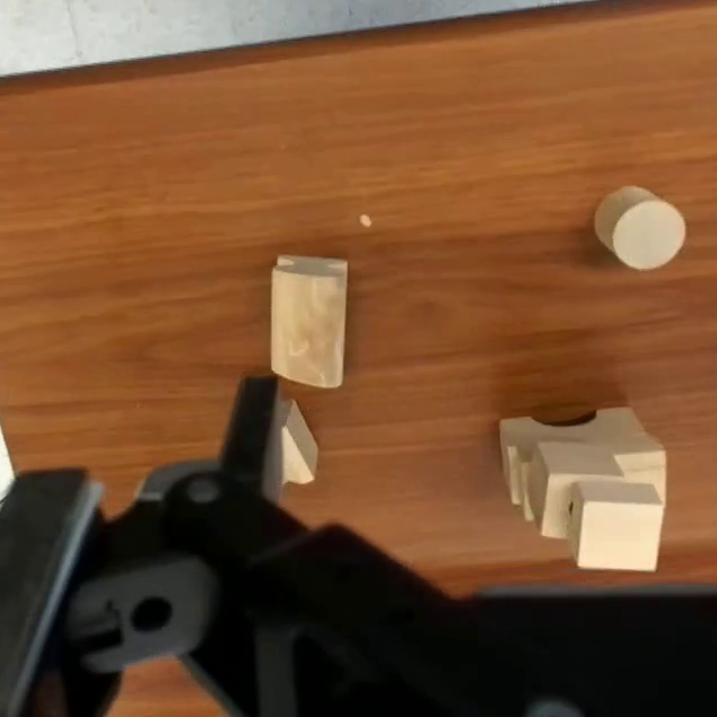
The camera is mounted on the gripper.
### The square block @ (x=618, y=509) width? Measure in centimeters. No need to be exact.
The square block @ (x=618, y=509): about 3 cm.

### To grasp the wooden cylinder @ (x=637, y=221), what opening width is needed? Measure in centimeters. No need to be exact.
Probably around 4 cm.

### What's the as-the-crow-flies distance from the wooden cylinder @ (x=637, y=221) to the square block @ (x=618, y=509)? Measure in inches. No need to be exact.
Straight line: 4 in.

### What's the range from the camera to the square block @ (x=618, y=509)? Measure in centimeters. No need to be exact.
It's 31 cm away.

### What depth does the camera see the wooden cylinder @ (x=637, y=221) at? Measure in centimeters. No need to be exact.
Somewhere near 33 cm.

